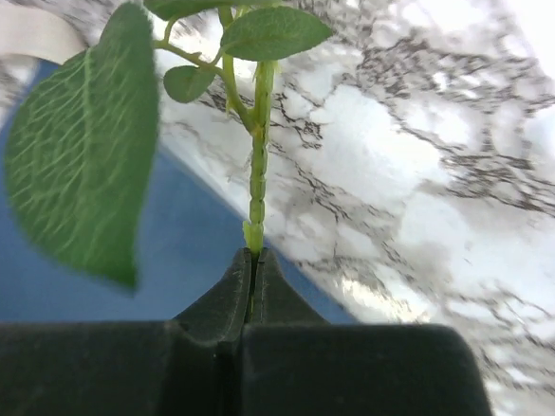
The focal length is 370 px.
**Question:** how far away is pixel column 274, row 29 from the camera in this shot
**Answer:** 10.5 cm, roughly.

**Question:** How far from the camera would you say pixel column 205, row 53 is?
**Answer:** Looks like 15.5 cm.

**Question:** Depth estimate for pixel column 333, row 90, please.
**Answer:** It's about 15.8 cm away.

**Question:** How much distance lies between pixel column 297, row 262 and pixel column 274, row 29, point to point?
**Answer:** That's roughly 10.7 cm.

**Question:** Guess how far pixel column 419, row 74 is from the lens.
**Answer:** Its depth is about 15.5 cm.

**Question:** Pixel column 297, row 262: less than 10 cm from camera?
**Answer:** nope

